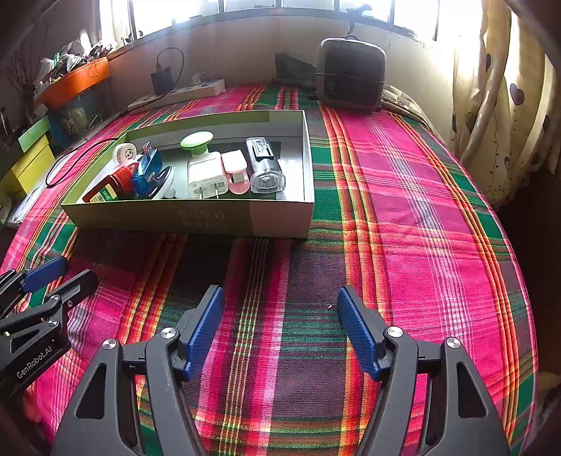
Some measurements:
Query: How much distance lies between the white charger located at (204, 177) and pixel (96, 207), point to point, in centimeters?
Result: Straight line: 9.9 cm.
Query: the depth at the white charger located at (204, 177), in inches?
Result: I'd say 6.3 in.
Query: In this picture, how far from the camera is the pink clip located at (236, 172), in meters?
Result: That's 0.156 m.
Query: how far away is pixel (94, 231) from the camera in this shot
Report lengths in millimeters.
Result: Around 157 mm.
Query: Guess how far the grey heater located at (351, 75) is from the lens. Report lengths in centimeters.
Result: About 26.8 cm from the camera.
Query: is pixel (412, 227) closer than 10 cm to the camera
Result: nope
